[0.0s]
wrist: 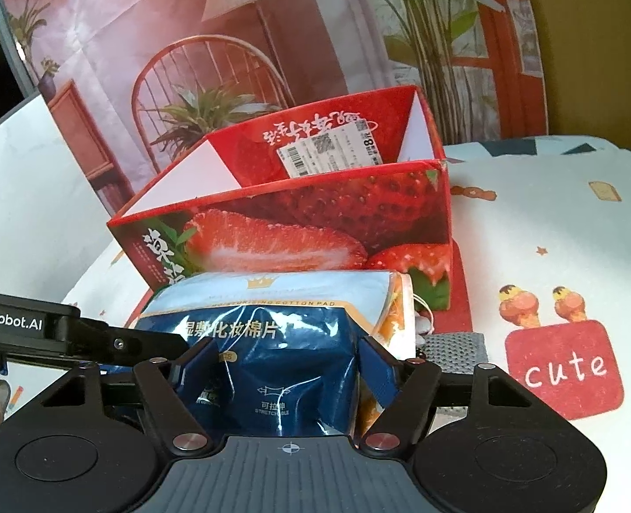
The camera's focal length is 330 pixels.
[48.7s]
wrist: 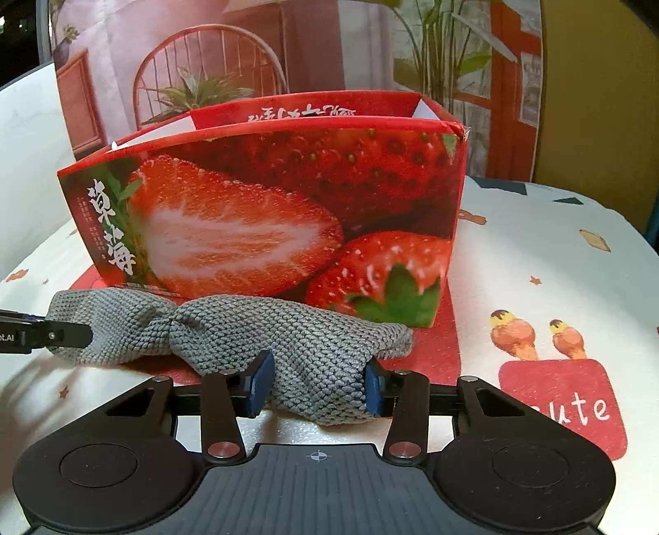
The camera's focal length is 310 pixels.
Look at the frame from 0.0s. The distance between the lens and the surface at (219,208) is 23.5 centimeters.
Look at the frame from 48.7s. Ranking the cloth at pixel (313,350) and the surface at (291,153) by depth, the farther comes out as the surface at (291,153).
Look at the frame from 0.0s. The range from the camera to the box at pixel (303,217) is 22.4 centimeters.
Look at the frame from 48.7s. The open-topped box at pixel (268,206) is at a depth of 16.6 centimeters.
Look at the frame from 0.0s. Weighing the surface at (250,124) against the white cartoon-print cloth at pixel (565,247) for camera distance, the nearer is the white cartoon-print cloth at pixel (565,247).
